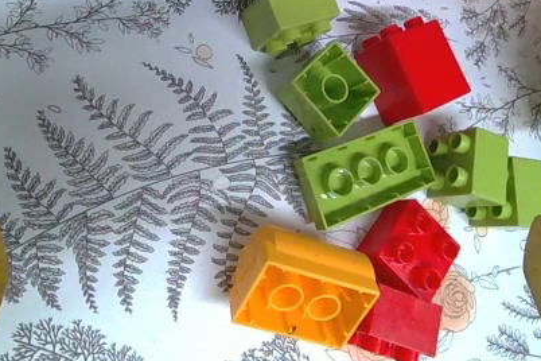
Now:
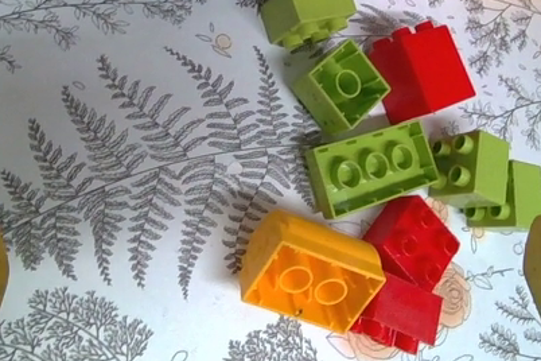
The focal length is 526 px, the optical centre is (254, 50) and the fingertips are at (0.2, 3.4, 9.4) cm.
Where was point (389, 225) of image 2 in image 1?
[385, 232]
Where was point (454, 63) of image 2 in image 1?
[446, 60]
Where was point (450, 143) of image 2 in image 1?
[447, 142]
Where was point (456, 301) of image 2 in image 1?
[461, 304]
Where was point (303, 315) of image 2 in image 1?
[297, 332]
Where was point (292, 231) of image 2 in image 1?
[279, 248]
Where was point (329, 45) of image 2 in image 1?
[315, 47]
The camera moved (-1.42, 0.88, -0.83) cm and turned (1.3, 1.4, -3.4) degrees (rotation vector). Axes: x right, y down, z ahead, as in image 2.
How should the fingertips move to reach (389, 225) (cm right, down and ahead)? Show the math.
Same point in image 1: (385, 232)
Lens distortion: small
Without the rotation = (385, 232) rotated by (-1.3, -1.4, 3.4) degrees = (361, 252)
Shift in x = 361 - 389 = -28 px
Pixels from centre = 361 - 254 = 107 px
Depth = (focal length * move right - pixels from centre * move ahead) / shift = (526 * (-1.42) - 107 * (-0.83)) / (-28) = (-746.92 - (-88.81)) / (-28) = -658.11 / (-28) = 23.5 cm
Right of the camera = (x - centre x) * depth / focal length = (389 - 254) * 23.5 / 526 = 6.0 cm
Down from the camera = (y - centre y) * depth / focal length = (225 - 50) * 23.5 / 526 = 7.8 cm
Offset = (right, down, depth) - fingertips = (6.0, 7.8, 23.5) - (0.2, 3.4, 9.4) = (5.8, 4.4, 14.1) cm
If I closed now, would that point be between the fingertips? no
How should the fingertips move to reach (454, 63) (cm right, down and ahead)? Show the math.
Same point in image 1: (446, 60)
Lens distortion: small
Without the rotation = (446, 60) rotated by (-1.3, -1.4, 3.4) degrees = (430, 83)
Shift in x = 430 - 454 = -24 px
Pixels from centre = 430 - 254 = 176 px
Depth = (focal length * move right - pixels from centre * move ahead) / shift = (526 * (-1.42) - 176 * (-0.83)) / (-24) = (-746.92 - (-146.08)) / (-24) = -600.84 / (-24) = 25.0 cm
Right of the camera = (x - centre x) * depth / focal length = (454 - 254) * 25.0 / 526 = 9.5 cm
Down from the camera = (y - centre y) * depth / focal length = (63 - 50) * 25.0 / 526 = 0.6 cm
Offset = (right, down, depth) - fingertips = (9.5, 0.6, 25.0) - (0.2, 3.4, 9.4) = (9.3, -2.8, 15.6) cm
If I closed now, would that point be between the fingertips? no
